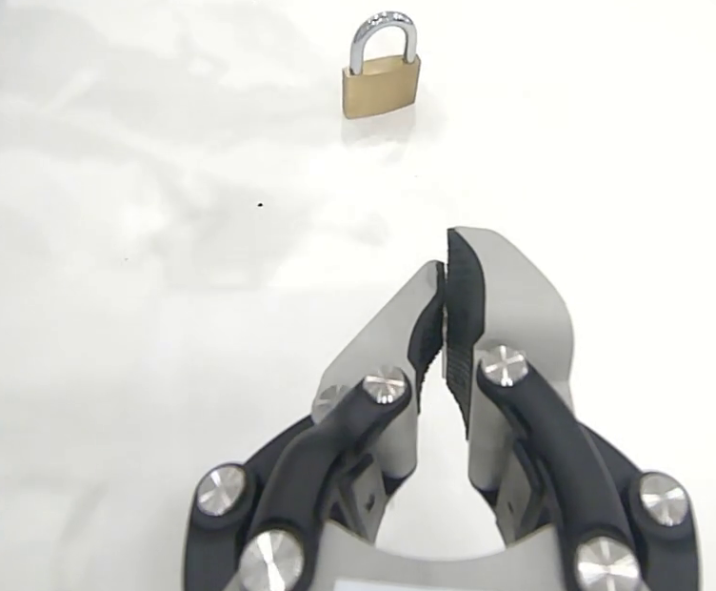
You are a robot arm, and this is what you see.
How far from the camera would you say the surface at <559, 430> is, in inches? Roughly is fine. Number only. 3
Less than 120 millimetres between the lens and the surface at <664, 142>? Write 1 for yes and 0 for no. 0
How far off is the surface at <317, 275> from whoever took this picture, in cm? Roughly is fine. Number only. 23
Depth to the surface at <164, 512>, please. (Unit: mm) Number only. 189
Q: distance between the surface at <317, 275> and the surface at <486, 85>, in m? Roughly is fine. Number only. 0.17
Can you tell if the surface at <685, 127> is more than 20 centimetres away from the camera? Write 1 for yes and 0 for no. 1
